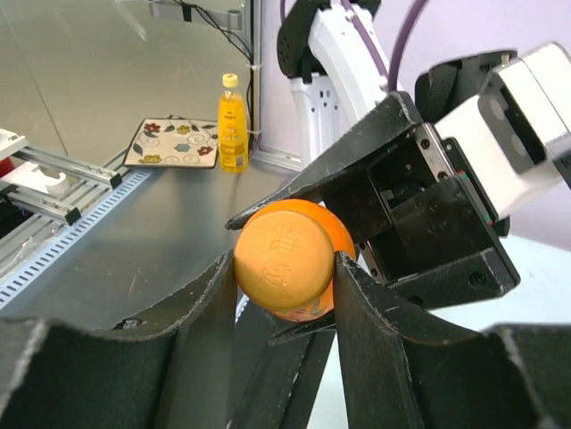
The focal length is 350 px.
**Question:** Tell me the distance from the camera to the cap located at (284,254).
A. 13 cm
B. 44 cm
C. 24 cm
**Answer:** A

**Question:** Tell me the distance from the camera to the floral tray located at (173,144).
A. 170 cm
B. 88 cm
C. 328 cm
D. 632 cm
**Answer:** B

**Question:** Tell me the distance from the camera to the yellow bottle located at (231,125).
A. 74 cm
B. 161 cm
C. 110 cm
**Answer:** A

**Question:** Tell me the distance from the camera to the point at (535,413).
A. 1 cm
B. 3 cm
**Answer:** B

